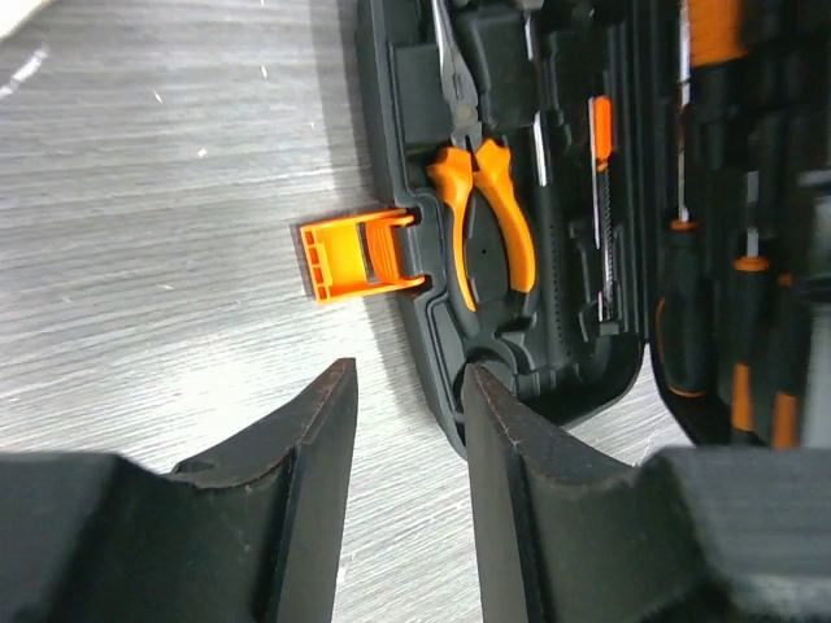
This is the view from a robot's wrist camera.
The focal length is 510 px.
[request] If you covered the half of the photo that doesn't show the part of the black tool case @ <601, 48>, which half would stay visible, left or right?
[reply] right
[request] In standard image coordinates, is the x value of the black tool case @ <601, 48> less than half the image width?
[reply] no
